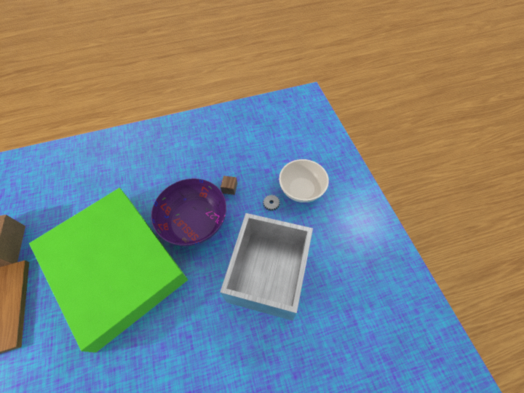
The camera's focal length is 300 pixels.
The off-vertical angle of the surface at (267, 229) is 0 degrees.
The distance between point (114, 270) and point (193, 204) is 194 mm.
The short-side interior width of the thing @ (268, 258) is 105 mm.
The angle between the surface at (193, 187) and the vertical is 28 degrees.
